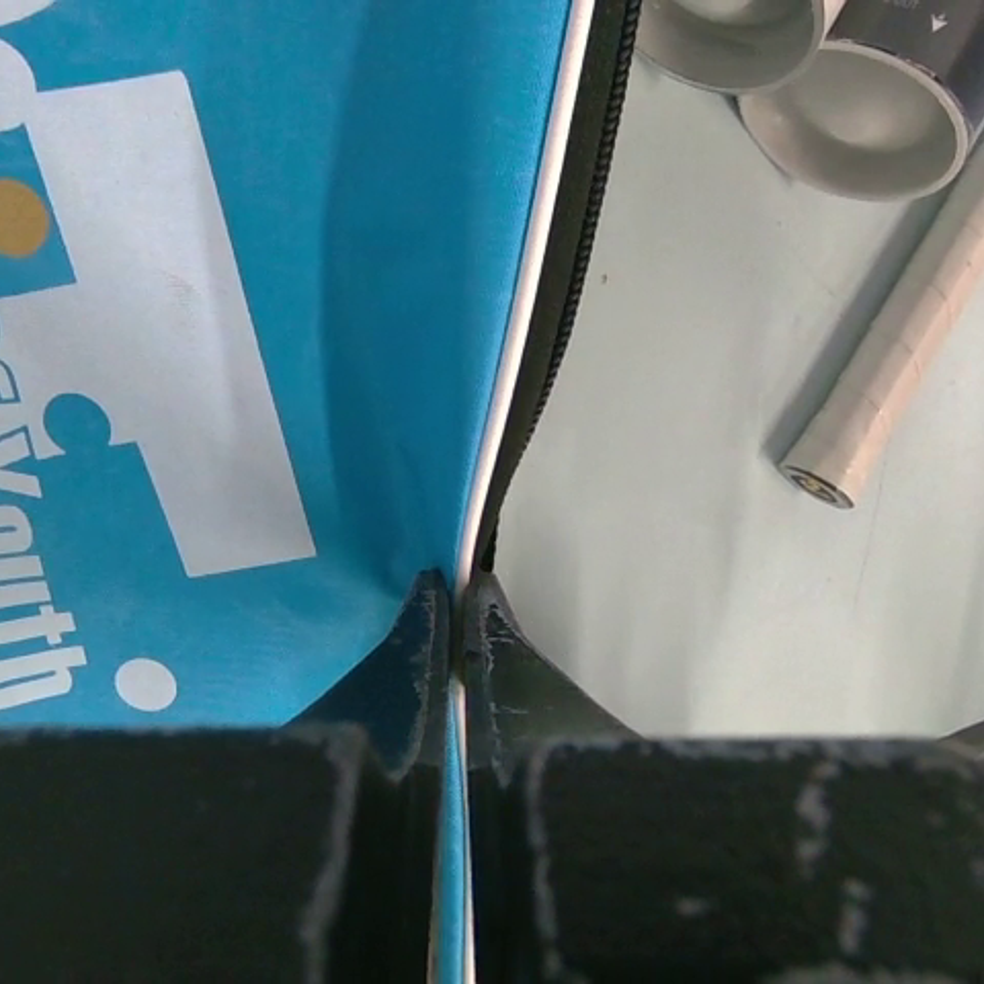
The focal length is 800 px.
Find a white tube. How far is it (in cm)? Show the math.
Position in the image: (829, 462)
Edges: (897, 289), (953, 323)
Span in pixels = √((953 - 897)² + (323 - 289)²) = 66 px
Real span ≈ 2.4 cm
Distance = focal length · real span / span in pixels = 800 · 2.4 / 66 = 29.1 cm
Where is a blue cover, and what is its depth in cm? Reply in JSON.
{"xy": [165, 265], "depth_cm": 14.7}
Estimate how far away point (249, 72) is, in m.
0.143
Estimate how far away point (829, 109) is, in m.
0.238
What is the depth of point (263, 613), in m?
0.156
